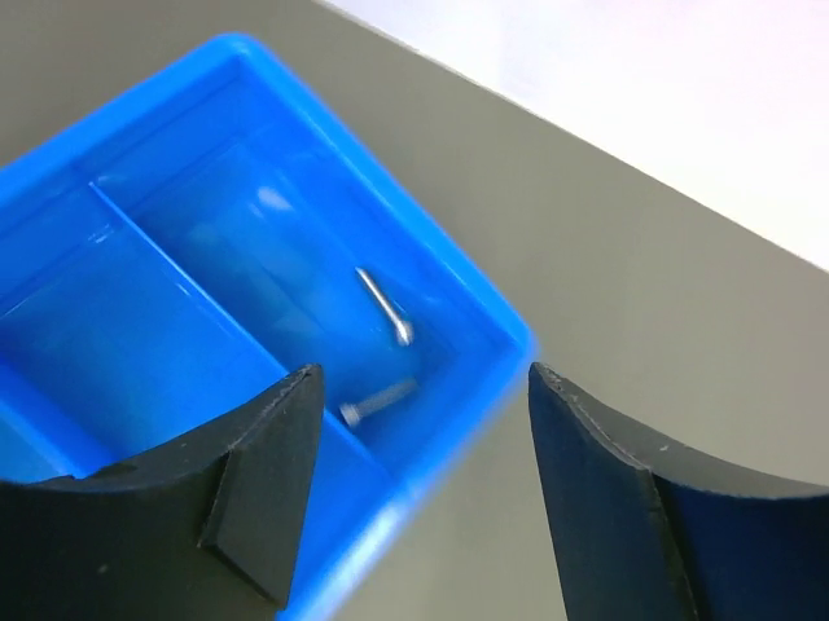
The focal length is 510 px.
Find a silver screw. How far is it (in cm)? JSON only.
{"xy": [390, 395], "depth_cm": 29.1}
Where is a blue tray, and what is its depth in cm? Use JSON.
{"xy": [188, 233], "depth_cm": 28.0}
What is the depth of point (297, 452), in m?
0.12
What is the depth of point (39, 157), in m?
0.19
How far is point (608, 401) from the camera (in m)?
0.35
